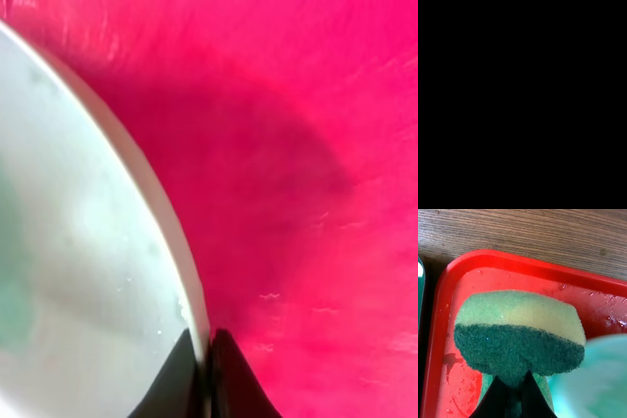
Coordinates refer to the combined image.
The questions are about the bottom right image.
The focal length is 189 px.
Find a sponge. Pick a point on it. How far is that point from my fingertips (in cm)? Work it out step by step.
Where the fingertips would meet: pixel (513, 380), depth ≈ 9.5 cm
Sponge: pixel (518, 333), depth ≈ 7.8 cm
Forward = object depth - fingertip depth = 7.8 - 9.5 = -1.7 cm
Right of the fingertips ≈ 0.2 cm
Down from the fingertips ≈ -2.6 cm
Straight-line distance = √(forward² + right² + down²) = √((-1.7)² + 0.2² + (-2.6)²) = 3.1 cm
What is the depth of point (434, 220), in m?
0.17
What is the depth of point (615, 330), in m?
0.22
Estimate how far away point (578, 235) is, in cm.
18.8
